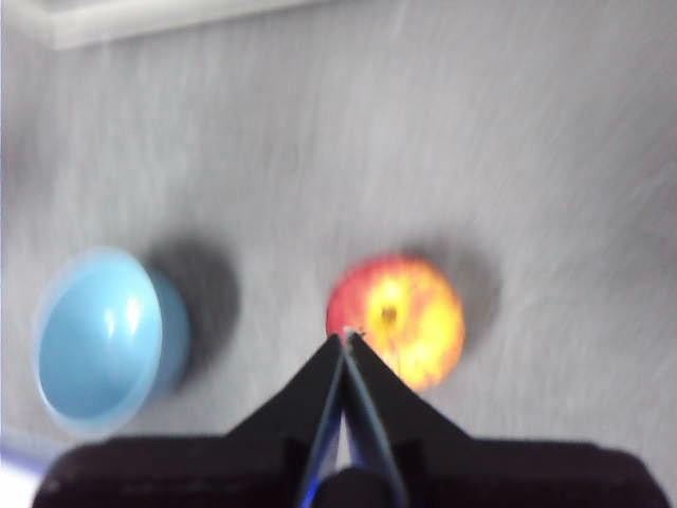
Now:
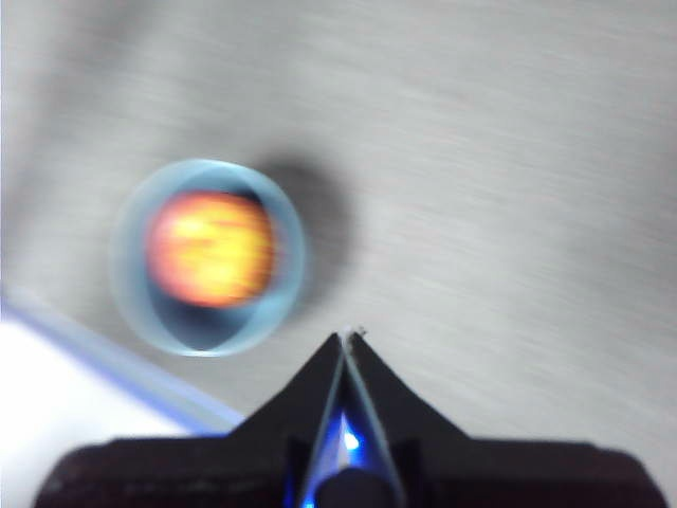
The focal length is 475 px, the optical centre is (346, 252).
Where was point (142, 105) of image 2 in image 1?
[49, 231]
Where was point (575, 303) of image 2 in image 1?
hidden
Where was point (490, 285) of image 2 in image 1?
hidden
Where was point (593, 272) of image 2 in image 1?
hidden
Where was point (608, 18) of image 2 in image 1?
[388, 72]
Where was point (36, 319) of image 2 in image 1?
out of view
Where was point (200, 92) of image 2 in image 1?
[94, 208]
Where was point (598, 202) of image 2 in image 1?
[411, 217]
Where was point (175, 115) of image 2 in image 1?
[76, 233]
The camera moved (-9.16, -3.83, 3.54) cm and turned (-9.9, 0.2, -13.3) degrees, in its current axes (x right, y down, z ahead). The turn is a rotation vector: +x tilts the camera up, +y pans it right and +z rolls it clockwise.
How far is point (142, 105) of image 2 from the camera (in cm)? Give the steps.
In image 1: (49, 231)
Lens distortion: small
With the camera's turn undone = (49, 231) rotated by (9.9, -0.2, 13.3) degrees = (59, 76)
Shift in x = 59 − 142 = -83 px
Pixels from centre = 59 − 346 = -287 px
Depth = (focal length × move right − pixels from centre × move ahead) / shift = (475 × (-9.16) − (-287) × 3.54) / (-83) = (-4351 − (-1015.98)) / (-83) = -3335.02 / (-83) = 40.2 cm
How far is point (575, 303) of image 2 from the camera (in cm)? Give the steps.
In image 1: hidden, so can't triangulate
Estimated depth ≈ 27.2 cm
